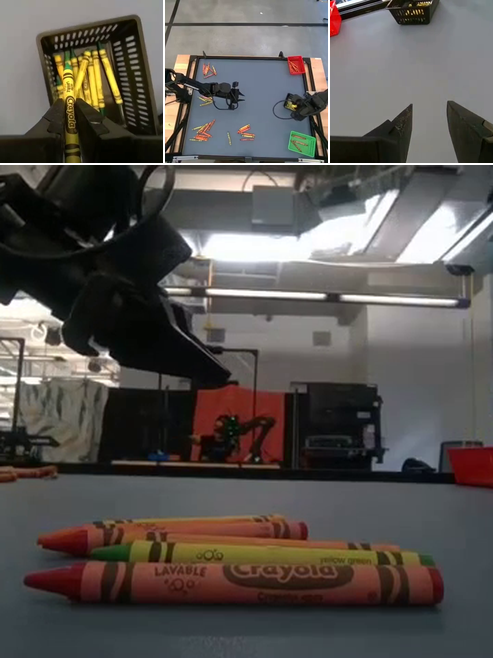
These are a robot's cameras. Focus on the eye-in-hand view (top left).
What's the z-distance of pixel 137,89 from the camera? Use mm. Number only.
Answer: 193
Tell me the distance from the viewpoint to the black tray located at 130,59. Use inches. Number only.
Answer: 7.5
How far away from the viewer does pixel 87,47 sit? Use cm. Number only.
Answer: 20.7
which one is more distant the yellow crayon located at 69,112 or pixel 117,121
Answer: pixel 117,121
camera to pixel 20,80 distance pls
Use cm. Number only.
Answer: 19.6
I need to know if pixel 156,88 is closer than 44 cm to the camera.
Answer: yes
